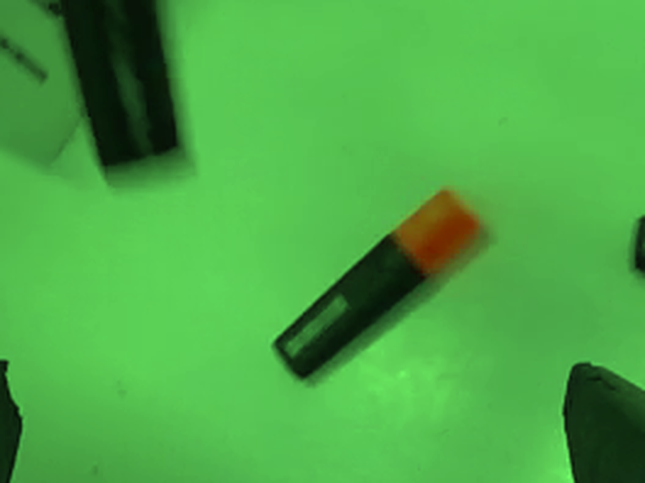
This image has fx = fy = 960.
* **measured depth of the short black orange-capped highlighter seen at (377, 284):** 41 centimeters
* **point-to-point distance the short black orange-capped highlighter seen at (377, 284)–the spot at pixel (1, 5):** 25 centimeters
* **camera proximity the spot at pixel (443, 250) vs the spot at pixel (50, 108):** the spot at pixel (443, 250)
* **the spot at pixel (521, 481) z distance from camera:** 36 centimeters
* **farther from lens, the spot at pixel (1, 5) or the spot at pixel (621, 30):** the spot at pixel (1, 5)
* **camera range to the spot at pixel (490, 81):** 45 centimeters
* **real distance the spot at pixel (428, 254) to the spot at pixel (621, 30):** 13 centimeters
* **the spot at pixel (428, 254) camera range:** 41 centimeters
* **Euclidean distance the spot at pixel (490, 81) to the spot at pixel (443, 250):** 9 centimeters
